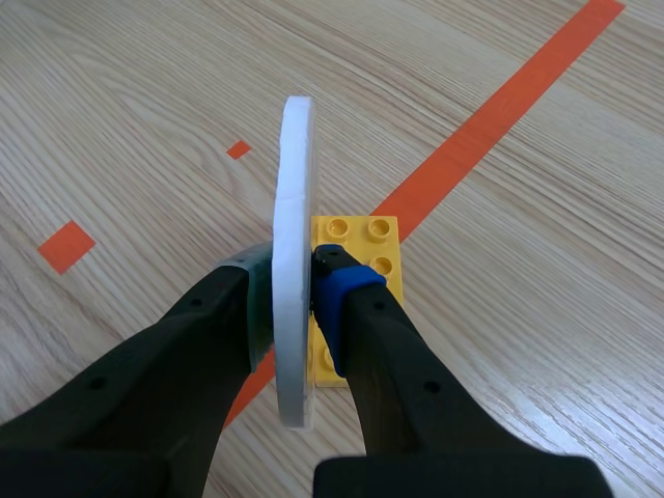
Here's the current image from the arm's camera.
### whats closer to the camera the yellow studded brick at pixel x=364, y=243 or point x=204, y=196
yellow studded brick at pixel x=364, y=243

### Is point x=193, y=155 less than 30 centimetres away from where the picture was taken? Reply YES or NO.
YES.

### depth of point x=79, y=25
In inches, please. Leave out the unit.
10.1

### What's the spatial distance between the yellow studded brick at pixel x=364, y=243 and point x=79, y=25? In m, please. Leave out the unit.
0.242

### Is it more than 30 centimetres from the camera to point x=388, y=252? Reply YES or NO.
NO.

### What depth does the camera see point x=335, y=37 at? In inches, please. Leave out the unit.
9.5

